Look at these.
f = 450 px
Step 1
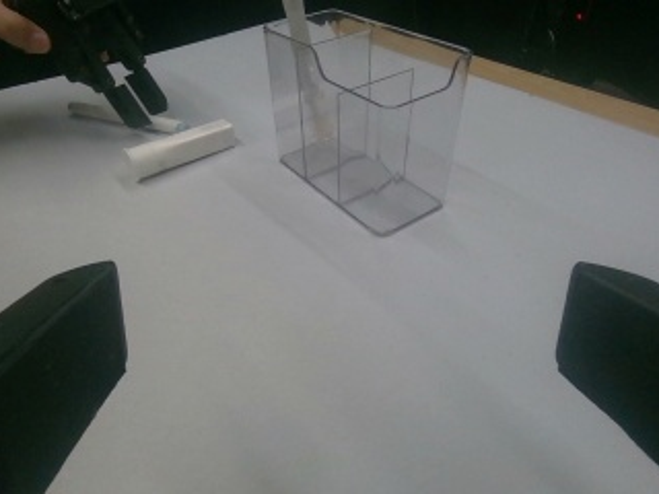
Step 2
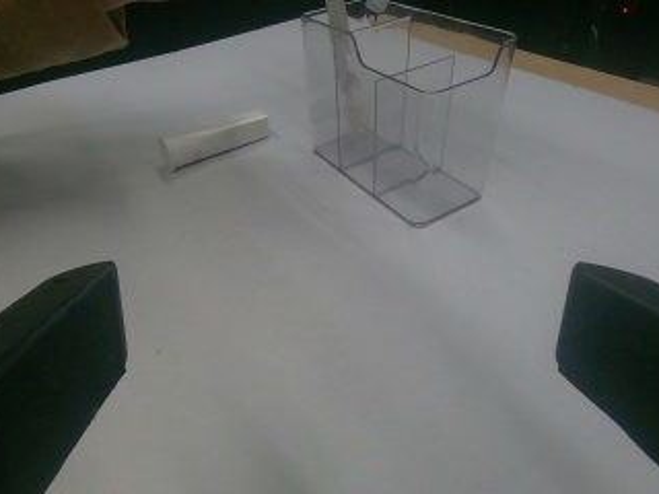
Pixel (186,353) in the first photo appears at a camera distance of 0.219 m.
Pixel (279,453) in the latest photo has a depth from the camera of 0.178 m.
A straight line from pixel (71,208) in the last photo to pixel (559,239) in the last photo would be 0.324 m long.
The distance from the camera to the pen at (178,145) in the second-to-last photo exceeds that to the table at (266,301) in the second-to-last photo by 0.097 m.
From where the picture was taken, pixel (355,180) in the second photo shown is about 0.317 m away.
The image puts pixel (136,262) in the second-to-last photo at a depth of 0.268 m.
